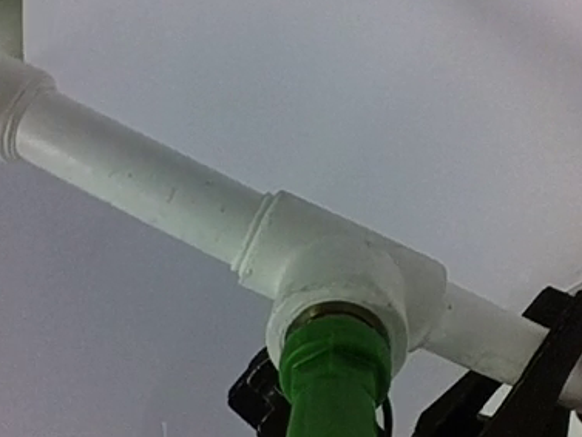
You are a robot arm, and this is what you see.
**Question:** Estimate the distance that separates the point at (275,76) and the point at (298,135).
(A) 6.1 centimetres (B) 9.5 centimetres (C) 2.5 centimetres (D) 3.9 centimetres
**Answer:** (B)

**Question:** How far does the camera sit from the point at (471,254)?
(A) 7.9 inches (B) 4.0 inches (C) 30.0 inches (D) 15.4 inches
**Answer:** (C)

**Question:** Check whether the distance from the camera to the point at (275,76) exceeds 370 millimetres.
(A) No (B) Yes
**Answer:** (B)

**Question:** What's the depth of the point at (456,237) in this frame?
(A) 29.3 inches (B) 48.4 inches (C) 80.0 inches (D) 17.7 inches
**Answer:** (A)

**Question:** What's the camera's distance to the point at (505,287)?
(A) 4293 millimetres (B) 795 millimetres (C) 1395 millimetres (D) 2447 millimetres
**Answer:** (B)

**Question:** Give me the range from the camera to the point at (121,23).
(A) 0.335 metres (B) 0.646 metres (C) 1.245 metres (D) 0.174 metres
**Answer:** (B)

